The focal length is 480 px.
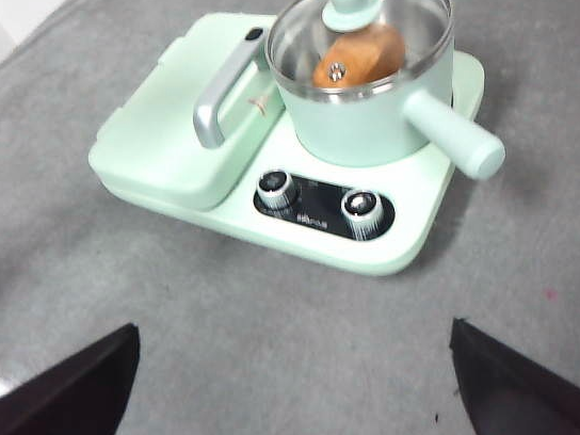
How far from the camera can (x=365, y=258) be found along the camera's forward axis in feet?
1.26

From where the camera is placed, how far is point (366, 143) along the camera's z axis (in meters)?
0.41

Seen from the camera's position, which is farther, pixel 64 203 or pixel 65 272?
pixel 64 203

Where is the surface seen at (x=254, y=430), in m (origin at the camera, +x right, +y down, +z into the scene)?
(-0.029, 0.170, 0.384)

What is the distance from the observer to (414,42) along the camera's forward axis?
41.1 centimetres

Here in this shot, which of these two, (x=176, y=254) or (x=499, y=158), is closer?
(x=499, y=158)

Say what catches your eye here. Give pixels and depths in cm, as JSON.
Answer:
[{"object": "small steamer", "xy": [371, 116], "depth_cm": 38.1}, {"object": "potato", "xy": [363, 55], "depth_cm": 39.4}, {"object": "lid", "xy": [360, 26], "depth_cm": 38.1}]

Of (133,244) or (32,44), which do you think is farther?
(32,44)

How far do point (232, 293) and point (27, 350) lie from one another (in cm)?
22.2

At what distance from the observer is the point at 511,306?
1.260 feet

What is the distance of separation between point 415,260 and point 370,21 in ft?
0.67

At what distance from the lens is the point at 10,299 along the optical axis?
53.7cm

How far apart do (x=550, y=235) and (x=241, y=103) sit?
0.30 m

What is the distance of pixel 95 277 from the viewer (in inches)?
20.52

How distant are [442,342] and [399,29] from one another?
267 millimetres

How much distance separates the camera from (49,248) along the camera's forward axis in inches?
22.25

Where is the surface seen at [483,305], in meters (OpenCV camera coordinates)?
(0.157, 0.072, 0.391)

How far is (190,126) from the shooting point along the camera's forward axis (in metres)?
0.48
